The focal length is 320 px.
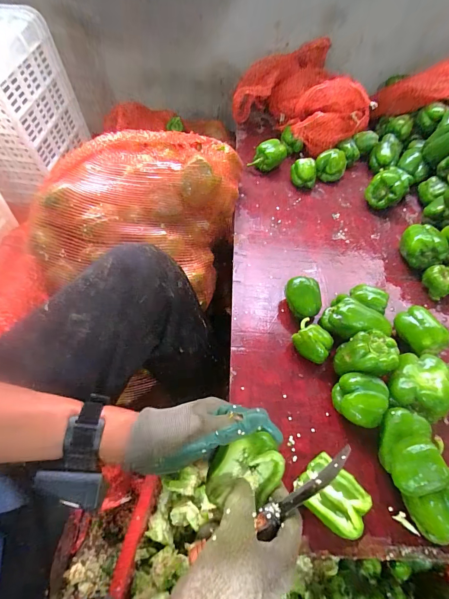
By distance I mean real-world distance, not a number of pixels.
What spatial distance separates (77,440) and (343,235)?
25.56 inches

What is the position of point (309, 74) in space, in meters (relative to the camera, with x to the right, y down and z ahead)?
(0.251, -0.660, 0.942)

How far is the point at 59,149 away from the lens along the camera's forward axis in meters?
0.97

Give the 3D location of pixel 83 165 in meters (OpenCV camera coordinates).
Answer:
(-0.281, -0.268, 0.640)

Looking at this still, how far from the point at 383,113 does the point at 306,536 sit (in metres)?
1.05

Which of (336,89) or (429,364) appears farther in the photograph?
(336,89)

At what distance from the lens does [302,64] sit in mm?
928

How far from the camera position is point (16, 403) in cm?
32.5

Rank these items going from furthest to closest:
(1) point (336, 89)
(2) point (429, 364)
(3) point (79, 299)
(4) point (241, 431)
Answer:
(1) point (336, 89) → (2) point (429, 364) → (3) point (79, 299) → (4) point (241, 431)

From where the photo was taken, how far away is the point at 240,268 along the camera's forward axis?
64.4 centimetres

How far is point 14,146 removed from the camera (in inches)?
34.45

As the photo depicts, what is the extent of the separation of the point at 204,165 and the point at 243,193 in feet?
0.69

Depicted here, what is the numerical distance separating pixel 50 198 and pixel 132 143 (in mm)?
201

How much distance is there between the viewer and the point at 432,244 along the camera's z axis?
25.14 inches

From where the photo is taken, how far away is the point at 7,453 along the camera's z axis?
0.33 m

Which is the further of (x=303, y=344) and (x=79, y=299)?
(x=303, y=344)

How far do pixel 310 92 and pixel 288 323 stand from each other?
64.2cm

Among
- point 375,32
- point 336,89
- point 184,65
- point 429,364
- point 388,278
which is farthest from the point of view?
point 184,65

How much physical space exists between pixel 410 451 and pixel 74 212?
2.095 ft

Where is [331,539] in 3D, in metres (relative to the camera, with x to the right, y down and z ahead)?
(0.136, 0.302, 0.405)

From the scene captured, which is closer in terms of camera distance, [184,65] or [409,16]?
[409,16]

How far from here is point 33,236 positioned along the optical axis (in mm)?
616

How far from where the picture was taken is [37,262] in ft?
2.00
